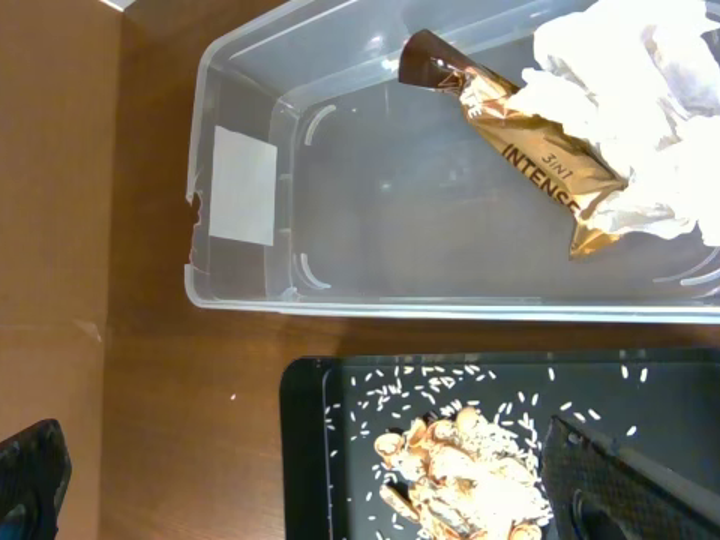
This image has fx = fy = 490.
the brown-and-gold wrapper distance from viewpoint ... 25.8 cm
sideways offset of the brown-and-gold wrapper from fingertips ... 13.0 cm to the right
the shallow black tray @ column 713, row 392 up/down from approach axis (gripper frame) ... 8.2 cm down
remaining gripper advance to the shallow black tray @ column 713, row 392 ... 11.2 cm
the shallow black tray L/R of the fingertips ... right
